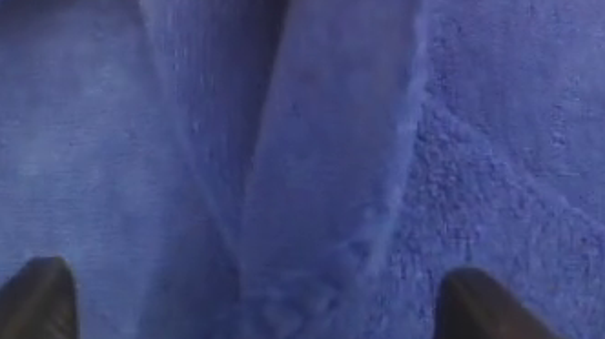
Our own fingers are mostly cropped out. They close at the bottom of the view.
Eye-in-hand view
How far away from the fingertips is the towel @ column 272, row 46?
6.7 cm.
